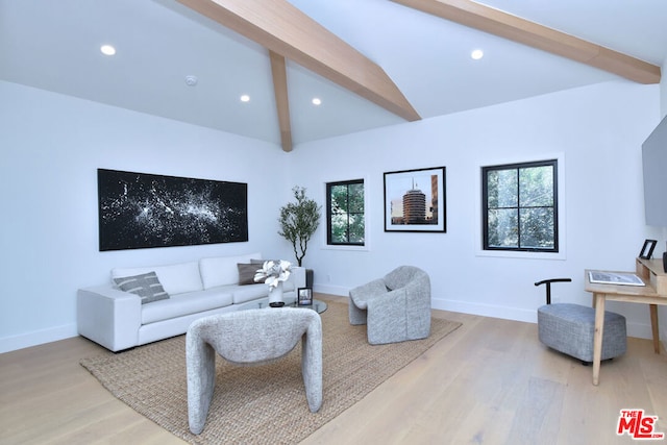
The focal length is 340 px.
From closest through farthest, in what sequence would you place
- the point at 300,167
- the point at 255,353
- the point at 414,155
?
the point at 255,353 < the point at 414,155 < the point at 300,167

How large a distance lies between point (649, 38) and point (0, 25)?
5440mm

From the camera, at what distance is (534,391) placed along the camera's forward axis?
247cm

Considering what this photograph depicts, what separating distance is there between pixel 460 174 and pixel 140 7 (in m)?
3.99

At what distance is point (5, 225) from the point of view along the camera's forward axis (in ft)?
11.2

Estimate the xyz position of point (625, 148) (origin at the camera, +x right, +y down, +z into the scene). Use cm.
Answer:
(305, -77, 354)

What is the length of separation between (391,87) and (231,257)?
3.21 m

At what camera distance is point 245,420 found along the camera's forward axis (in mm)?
2143

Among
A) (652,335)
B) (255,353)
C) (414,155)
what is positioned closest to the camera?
(255,353)

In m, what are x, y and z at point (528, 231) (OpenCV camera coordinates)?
(2.41, 0.12, 4.18)

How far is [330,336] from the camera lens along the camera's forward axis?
3.71 metres

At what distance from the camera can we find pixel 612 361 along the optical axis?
2.96 m

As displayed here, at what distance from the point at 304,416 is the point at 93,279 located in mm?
3256

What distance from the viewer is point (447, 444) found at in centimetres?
190

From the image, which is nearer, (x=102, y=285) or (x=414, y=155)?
(x=102, y=285)

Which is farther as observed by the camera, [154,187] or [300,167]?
[300,167]

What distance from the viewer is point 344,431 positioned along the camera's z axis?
6.65 ft

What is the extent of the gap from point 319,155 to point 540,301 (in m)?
4.00

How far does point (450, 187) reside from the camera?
4660mm

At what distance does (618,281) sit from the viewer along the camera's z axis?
2.64 m

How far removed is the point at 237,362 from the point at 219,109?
12.4ft

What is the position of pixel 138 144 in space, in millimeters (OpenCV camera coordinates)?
(-2533, -1013, 4395)
